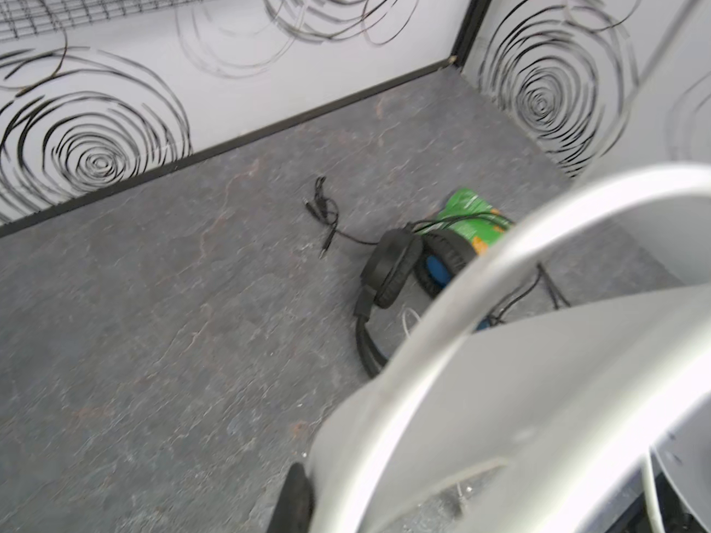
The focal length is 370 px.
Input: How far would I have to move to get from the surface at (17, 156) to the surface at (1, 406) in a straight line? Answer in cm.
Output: 31.7 centimetres
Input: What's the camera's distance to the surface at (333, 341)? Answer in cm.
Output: 49.7 centimetres
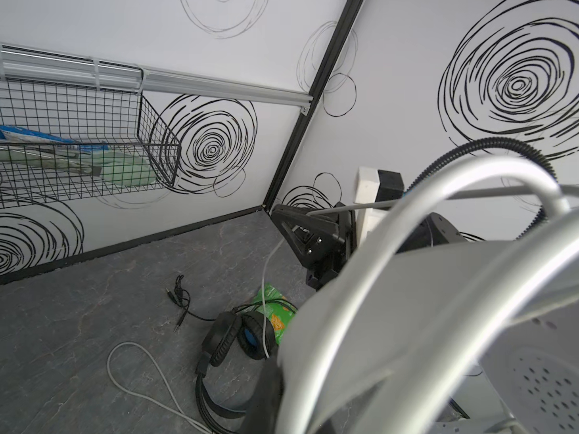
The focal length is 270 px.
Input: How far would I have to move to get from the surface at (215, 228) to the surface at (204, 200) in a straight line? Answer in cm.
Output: 9.2 centimetres
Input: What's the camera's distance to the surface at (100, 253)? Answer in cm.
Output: 67.3 centimetres
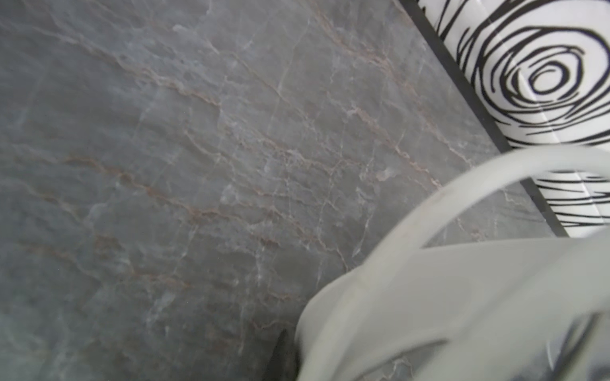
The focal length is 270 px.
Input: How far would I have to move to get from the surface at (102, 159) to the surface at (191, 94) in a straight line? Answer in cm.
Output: 3.3 centimetres
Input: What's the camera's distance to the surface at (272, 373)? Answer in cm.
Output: 7.3 centimetres
